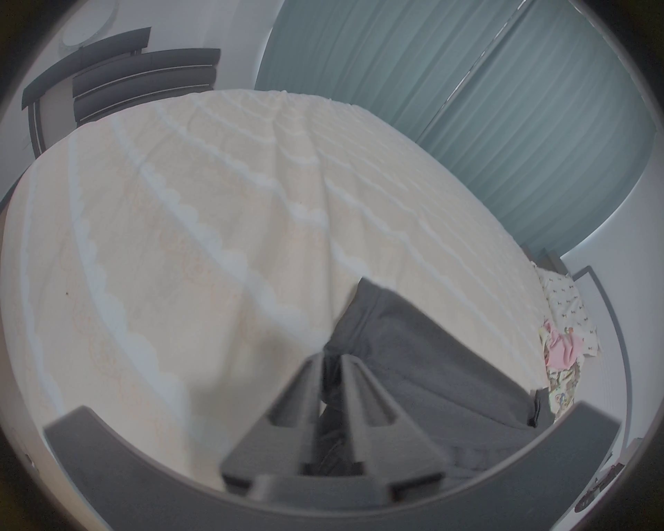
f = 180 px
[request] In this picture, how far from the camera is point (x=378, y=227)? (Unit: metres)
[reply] ~0.196 metres
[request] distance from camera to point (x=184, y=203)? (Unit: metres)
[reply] ~0.112 metres
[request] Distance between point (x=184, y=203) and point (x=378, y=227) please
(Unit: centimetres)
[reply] ~18.8 centimetres
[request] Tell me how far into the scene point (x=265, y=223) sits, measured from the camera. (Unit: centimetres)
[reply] ~13.4 centimetres
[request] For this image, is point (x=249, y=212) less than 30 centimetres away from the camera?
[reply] Yes
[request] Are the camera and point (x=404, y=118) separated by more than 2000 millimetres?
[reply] No
